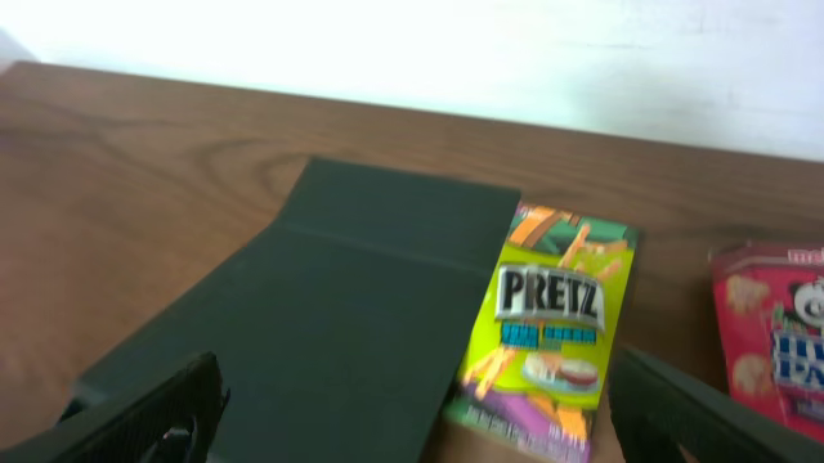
1. Of the green-yellow Pretz box @ x=547, y=320 and the red snack box @ x=779, y=336, which is farther away from the fingertips on the gripper?
The red snack box.
2. Sideways direction to move the gripper toward the lid @ x=348, y=296?
Left.
